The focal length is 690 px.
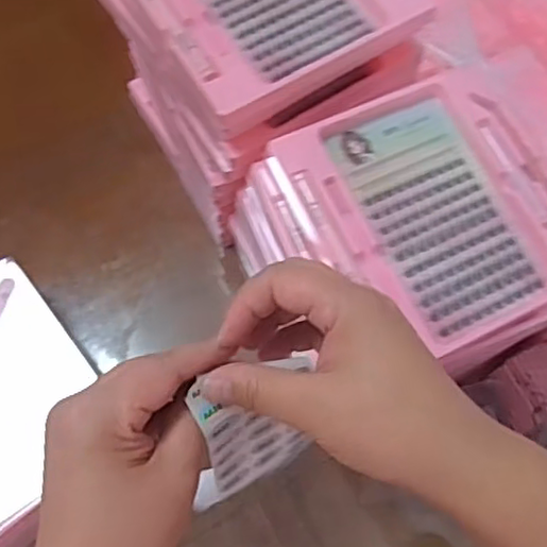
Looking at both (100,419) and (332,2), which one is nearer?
(100,419)

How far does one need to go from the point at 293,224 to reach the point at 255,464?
185 mm

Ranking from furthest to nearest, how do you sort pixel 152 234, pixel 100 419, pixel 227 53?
1. pixel 152 234
2. pixel 227 53
3. pixel 100 419

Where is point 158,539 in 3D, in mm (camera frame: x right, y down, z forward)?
(-51, 118, 318)

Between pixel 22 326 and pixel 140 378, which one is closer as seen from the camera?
pixel 140 378

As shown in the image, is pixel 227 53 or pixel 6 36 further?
pixel 6 36

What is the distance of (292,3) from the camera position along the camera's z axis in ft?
1.728

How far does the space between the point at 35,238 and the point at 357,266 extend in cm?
38.0

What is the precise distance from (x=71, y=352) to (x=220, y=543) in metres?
0.964

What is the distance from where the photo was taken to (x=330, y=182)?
49.9 cm

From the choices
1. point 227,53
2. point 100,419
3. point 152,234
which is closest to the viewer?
point 100,419

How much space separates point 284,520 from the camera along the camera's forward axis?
1.430m

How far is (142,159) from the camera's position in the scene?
28.78 inches

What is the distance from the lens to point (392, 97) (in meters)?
0.540

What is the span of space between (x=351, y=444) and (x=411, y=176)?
0.272 m

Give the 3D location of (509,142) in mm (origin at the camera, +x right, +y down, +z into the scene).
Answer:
(180, -100, 523)

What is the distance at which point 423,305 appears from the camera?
491 mm

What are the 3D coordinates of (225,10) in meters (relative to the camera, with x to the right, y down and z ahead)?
(-0.037, -0.202, 0.519)

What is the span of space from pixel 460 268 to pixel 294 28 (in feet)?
0.719

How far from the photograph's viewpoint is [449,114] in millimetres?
537

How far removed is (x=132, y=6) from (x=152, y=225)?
0.818 feet

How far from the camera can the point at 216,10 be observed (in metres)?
0.518

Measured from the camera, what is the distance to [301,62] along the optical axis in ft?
1.656
